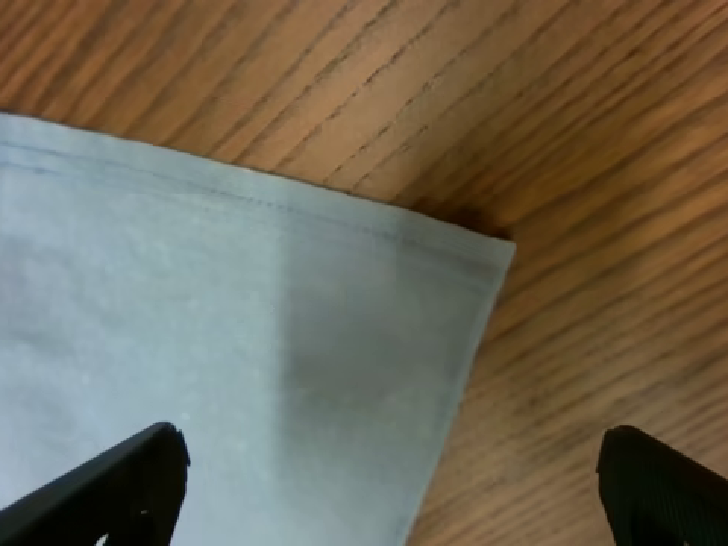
Exercise: find the lateral displacement from the fingertips to the fabric at (155,285). No need to be exact. Write numbers in words.
Answer:
left: three inches
How far must the jaws travel forward to reach the level of the fabric at (155,285)? No need to be exact. Write numbers in words.
Answer:
three inches
